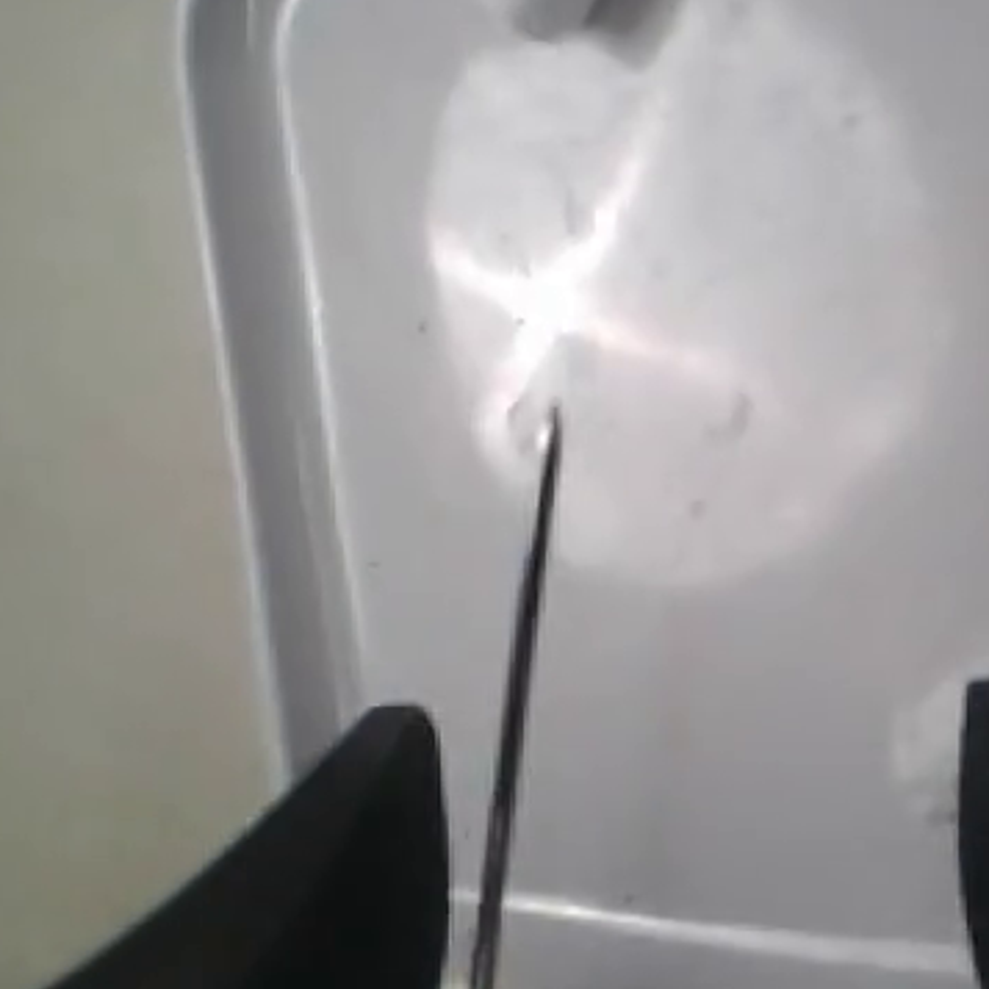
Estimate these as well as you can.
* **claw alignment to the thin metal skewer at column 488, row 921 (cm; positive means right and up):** -3.3, -8.1
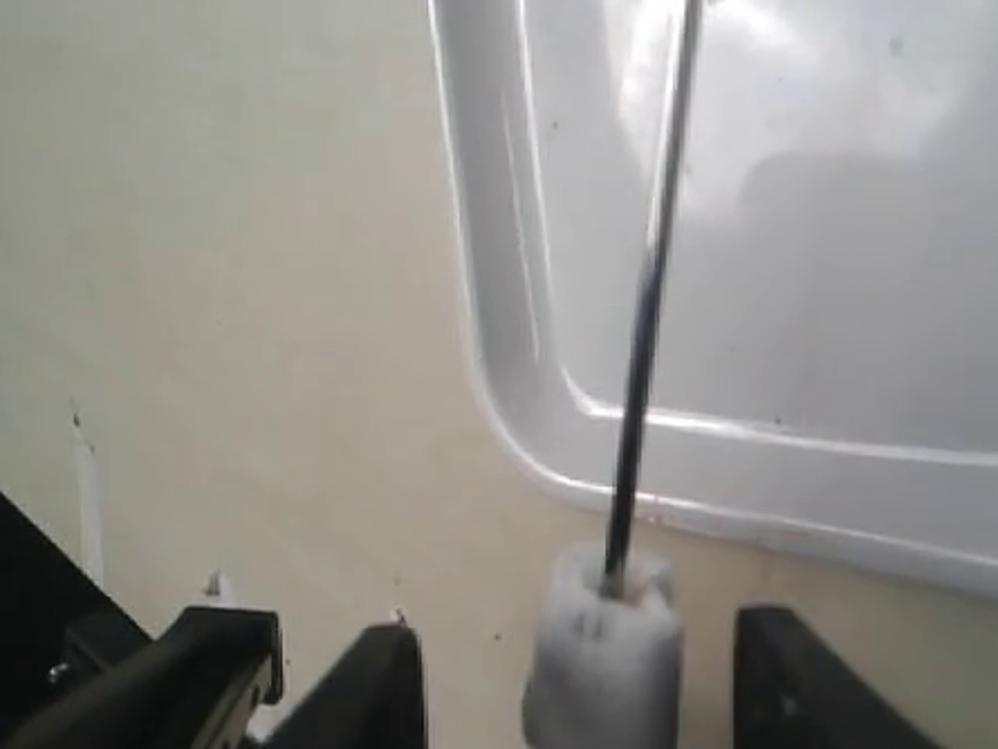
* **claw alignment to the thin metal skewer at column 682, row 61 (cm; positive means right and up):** 2.0, 6.2
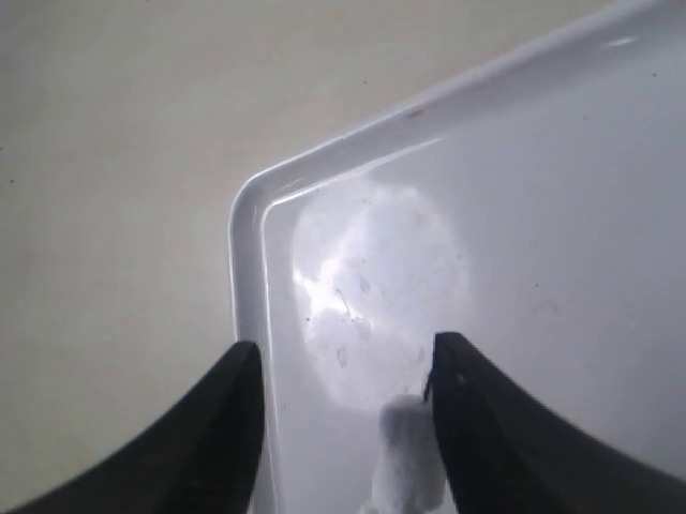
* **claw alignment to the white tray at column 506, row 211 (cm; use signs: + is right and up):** 6.3, 1.1
